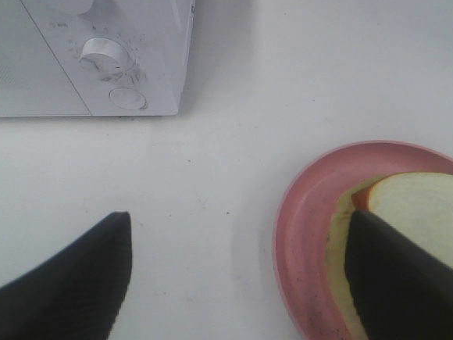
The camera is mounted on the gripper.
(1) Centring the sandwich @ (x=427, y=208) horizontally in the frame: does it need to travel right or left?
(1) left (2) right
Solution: (1) left
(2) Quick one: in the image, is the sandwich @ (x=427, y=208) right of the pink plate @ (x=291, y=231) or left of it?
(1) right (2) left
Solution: (1) right
